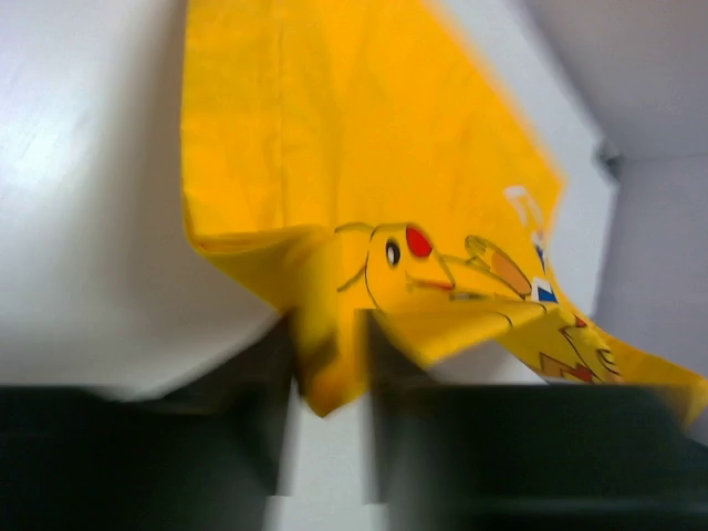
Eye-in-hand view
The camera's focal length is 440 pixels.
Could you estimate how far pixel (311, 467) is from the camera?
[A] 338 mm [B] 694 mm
A
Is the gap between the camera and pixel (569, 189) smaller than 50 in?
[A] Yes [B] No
A
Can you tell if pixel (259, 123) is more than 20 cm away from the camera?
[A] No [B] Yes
B
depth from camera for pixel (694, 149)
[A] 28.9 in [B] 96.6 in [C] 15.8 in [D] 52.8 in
A
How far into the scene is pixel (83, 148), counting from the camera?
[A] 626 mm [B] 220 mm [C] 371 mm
B
